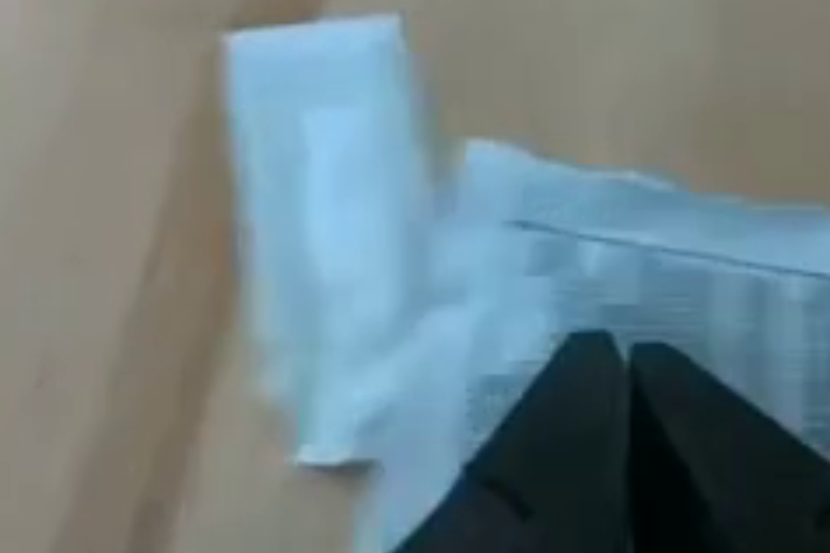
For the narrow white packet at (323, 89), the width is 21 mm.
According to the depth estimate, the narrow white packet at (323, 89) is 139 mm from the camera.
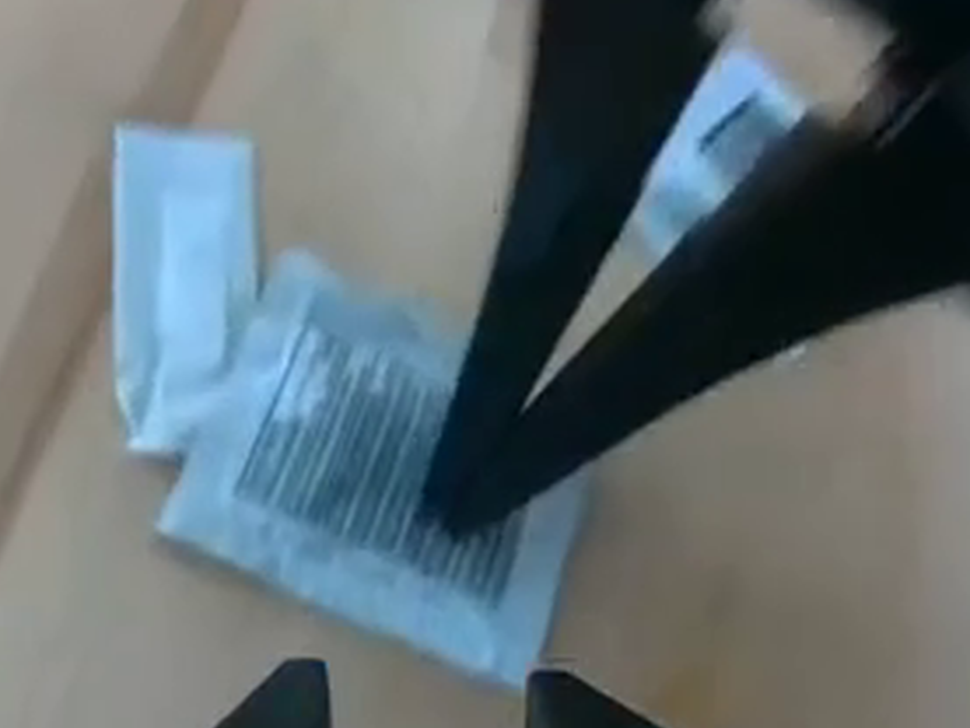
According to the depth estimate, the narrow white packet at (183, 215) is 178 mm from the camera.
